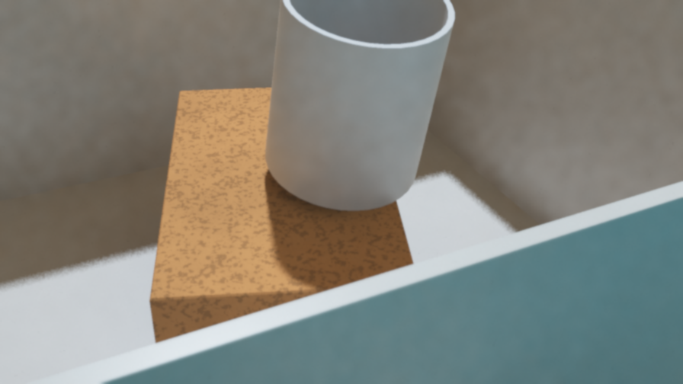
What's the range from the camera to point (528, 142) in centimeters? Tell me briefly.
Close to 64.0 cm.
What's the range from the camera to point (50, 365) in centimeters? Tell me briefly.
Close to 49.1 cm.
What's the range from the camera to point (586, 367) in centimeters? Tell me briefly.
Close to 32.1 cm.
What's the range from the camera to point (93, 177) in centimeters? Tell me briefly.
Close to 64.0 cm.
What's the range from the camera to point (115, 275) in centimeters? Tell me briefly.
Close to 55.8 cm.
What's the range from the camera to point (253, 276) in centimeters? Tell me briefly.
Close to 40.5 cm.
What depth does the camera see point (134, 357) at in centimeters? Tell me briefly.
Estimated at 20.8 cm.
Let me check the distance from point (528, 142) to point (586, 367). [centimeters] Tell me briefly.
Close to 33.8 cm.
